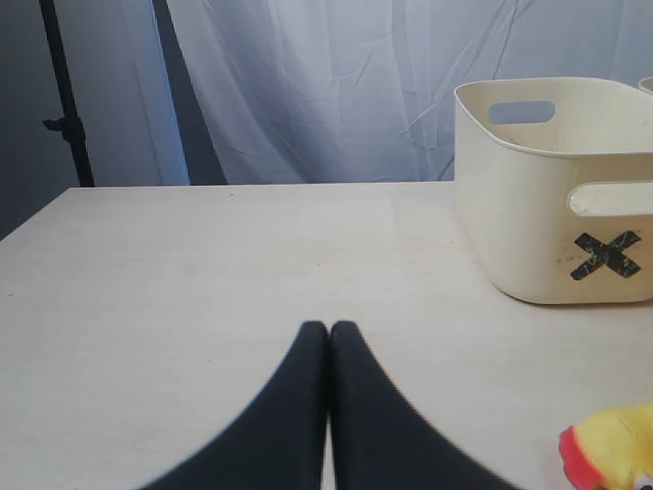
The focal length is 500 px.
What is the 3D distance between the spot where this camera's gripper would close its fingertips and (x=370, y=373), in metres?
0.030

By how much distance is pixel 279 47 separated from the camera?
0.801 metres

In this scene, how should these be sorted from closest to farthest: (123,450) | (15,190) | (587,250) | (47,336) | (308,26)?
(123,450) < (587,250) < (47,336) < (308,26) < (15,190)

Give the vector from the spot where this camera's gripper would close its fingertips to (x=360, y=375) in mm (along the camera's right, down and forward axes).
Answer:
(5, -5, -30)

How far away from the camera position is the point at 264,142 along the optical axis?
3.061 feet

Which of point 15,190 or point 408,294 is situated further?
point 15,190

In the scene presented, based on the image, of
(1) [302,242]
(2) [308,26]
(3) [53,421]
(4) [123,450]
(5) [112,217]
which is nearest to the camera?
(4) [123,450]

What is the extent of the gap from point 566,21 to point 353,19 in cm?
29.4

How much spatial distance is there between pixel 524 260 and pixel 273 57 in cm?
55.8

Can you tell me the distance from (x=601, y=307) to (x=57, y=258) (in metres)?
0.540

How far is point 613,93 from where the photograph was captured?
53.3 cm

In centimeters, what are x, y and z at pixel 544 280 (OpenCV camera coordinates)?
(17.9, 4.7, 41.4)

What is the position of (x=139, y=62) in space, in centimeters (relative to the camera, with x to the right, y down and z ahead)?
(-37.7, -32.4, 102.7)

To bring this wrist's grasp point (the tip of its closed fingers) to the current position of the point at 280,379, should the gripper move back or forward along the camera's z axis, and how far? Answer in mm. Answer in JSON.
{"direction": "back", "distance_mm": 31}

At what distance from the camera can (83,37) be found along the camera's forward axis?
3.139ft

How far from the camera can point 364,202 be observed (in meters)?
0.636

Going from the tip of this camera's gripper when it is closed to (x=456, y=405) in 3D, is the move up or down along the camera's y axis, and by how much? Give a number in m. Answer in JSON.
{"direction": "down", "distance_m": 0.093}

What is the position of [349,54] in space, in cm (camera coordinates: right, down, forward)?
(3.7, -25.4, 76.3)

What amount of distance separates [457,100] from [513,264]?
0.598ft

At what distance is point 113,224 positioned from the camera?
24.43 inches

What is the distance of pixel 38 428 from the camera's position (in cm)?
34.8

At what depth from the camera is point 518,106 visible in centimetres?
71.0

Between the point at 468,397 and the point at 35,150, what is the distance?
0.919 m

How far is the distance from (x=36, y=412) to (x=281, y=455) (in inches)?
14.61

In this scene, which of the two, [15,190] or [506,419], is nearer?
[506,419]

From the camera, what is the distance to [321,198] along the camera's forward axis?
0.652 meters

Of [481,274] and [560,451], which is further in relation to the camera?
[481,274]
